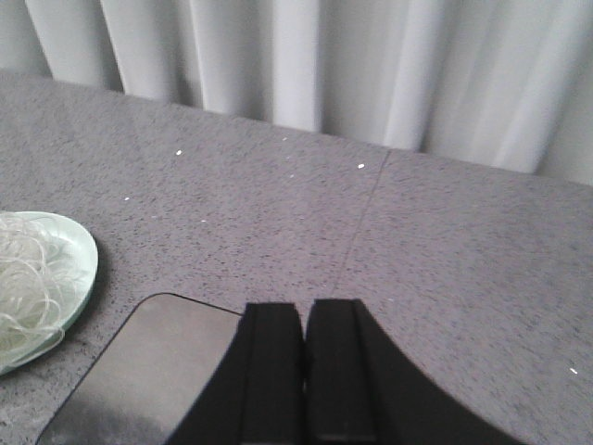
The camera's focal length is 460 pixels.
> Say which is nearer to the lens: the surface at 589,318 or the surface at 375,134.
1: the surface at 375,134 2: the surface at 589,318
2
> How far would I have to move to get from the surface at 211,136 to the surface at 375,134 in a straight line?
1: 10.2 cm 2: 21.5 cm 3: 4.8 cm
2
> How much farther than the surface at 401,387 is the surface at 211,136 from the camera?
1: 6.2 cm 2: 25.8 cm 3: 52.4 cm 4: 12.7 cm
3
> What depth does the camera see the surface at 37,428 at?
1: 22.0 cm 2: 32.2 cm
2
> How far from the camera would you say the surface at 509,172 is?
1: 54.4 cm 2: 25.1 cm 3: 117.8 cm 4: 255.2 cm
1
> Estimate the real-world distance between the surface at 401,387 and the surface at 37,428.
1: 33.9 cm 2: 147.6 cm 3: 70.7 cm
1
